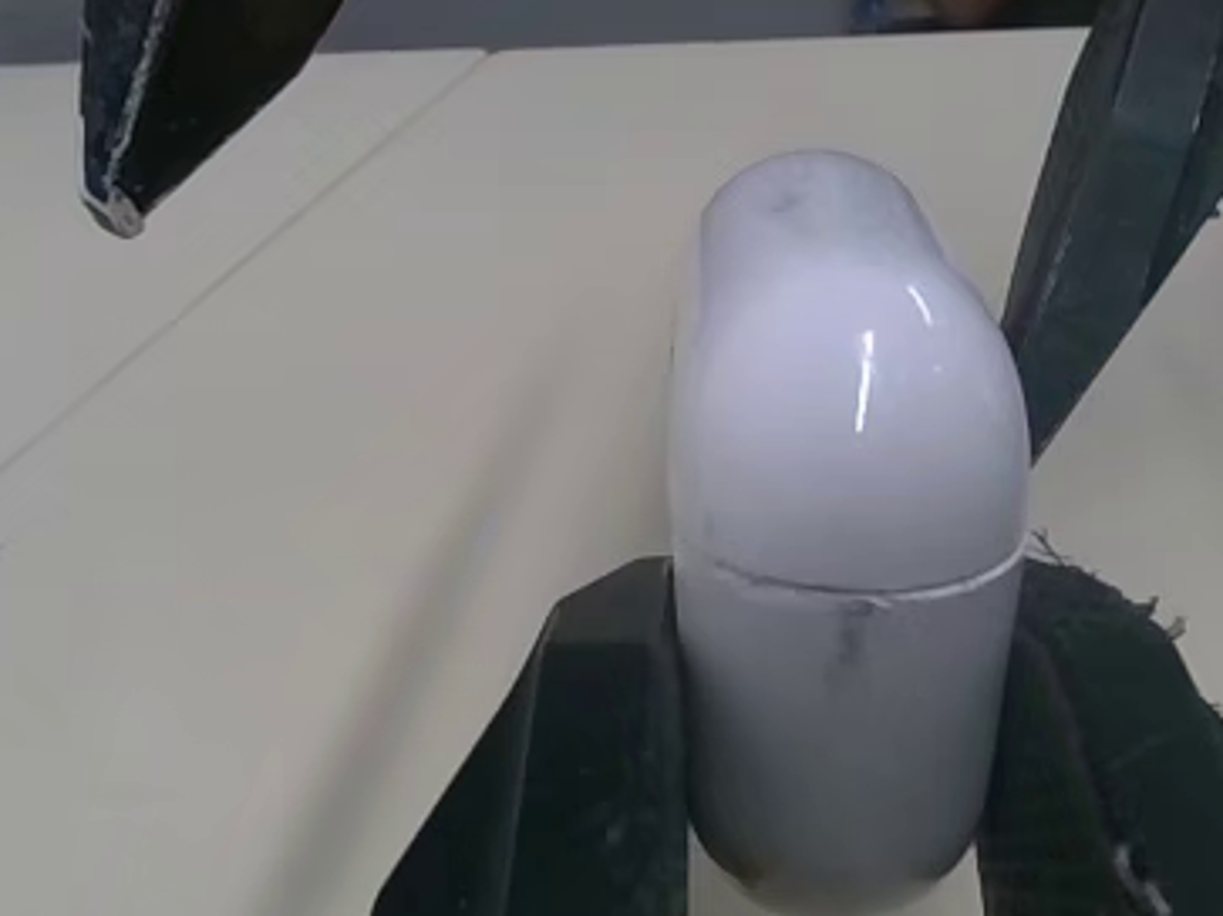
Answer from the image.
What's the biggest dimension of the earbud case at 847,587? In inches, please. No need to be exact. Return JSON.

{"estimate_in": 2}

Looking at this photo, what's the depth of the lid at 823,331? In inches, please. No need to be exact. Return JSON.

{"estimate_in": 3}

